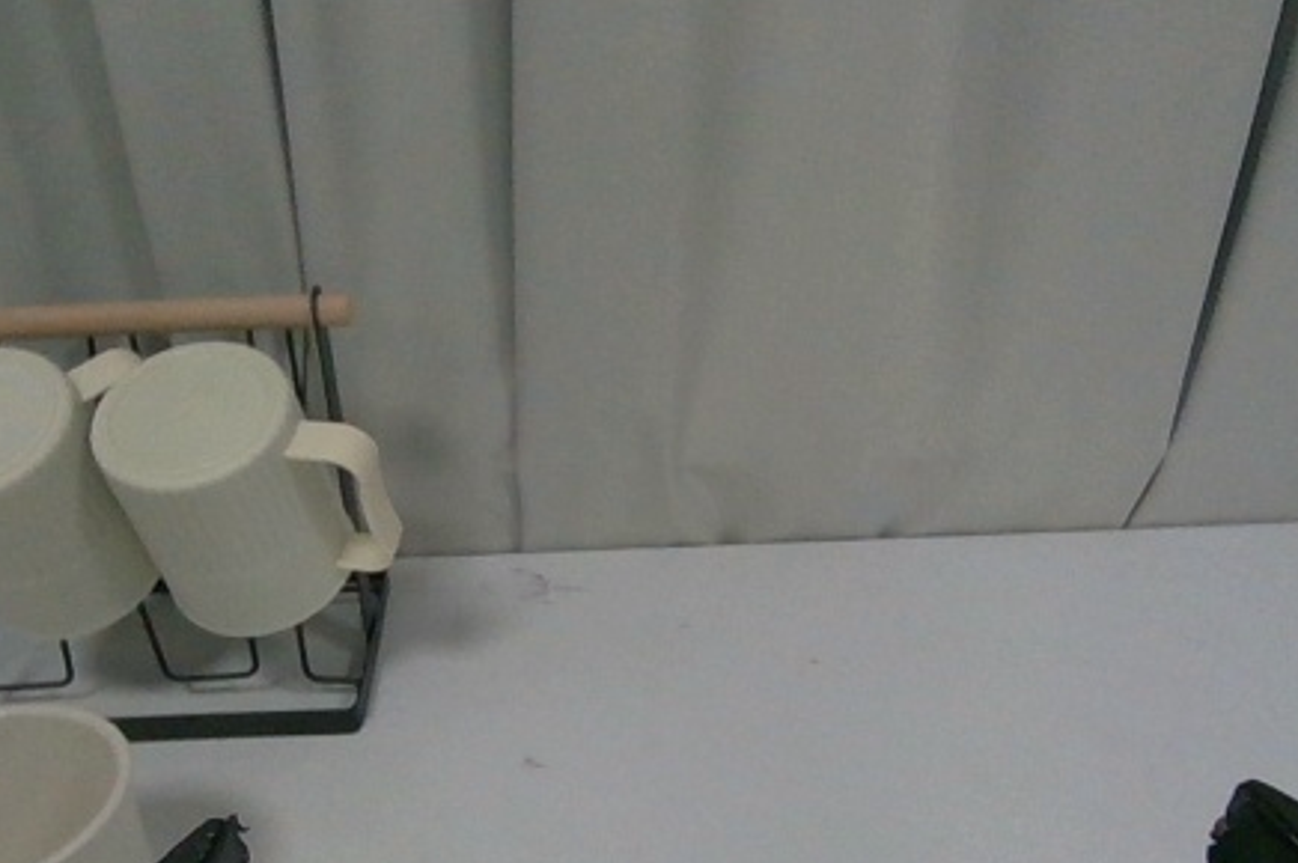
range to the cup at (209, 456): 42.5 cm
width of the cup at (209, 456): 8.7 cm
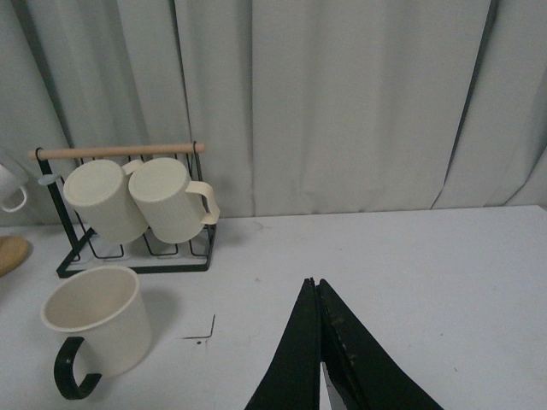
range to the round wooden coaster: 56.5 cm
